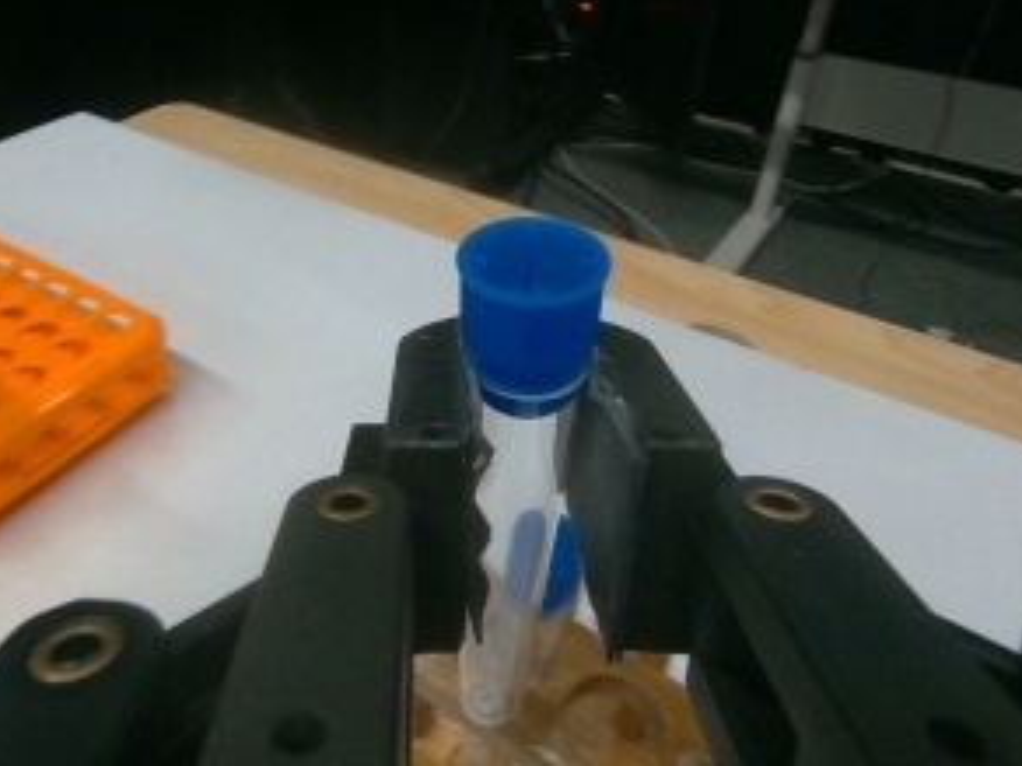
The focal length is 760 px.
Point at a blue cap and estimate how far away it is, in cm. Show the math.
Position in the image: (530, 260)
Edges: (505, 410), (542, 218)
Size in pixels = sqrt((542 - 505)^2 + (410 - 218)^2) = 196 px
Real size ≈ 2.1 cm
Distance from the camera = focal length * real size / size in pixels = 760 * 2.1 / 196 = 8.1 cm
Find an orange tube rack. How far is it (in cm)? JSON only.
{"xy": [33, 355], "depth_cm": 32.4}
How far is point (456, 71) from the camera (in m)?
1.548
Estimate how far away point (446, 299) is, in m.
0.440
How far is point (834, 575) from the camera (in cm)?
6.0
